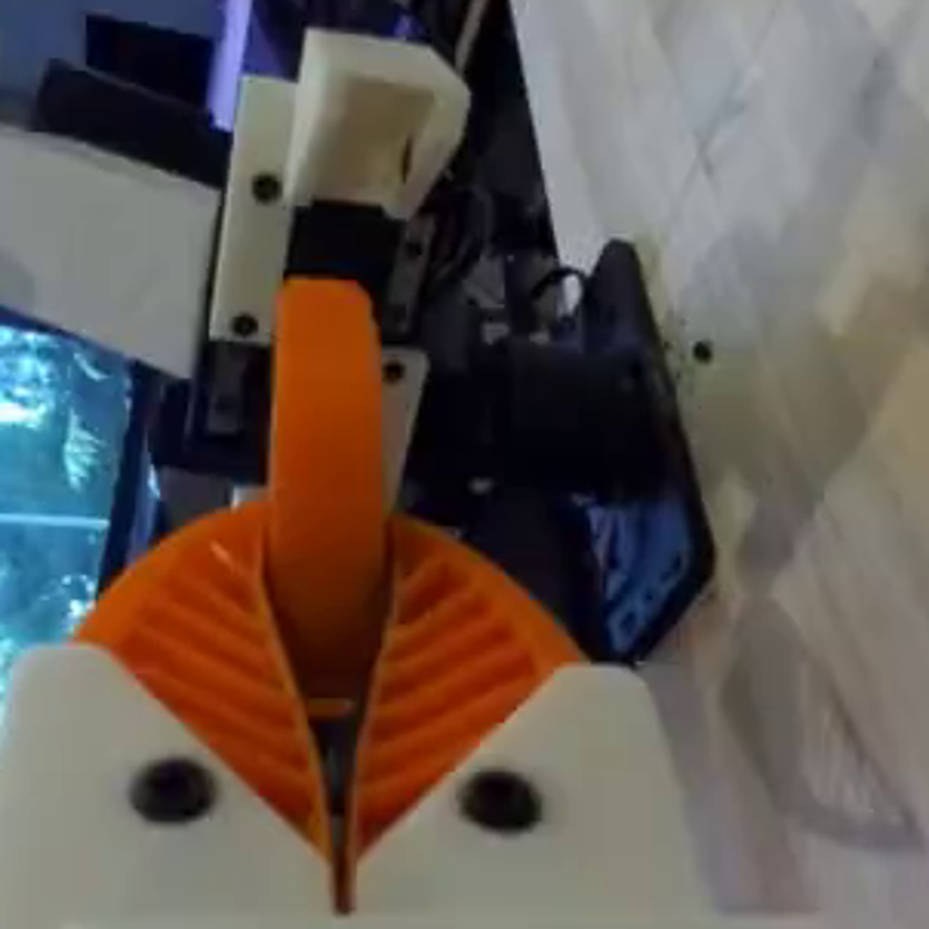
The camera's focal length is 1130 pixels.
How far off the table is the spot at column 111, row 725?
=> 201 millimetres
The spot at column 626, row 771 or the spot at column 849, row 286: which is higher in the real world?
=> the spot at column 626, row 771
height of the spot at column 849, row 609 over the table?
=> 0 millimetres
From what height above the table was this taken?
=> 200 millimetres
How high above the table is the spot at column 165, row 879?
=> 194 millimetres
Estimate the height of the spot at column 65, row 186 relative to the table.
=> 245 millimetres
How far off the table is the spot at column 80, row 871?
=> 202 millimetres
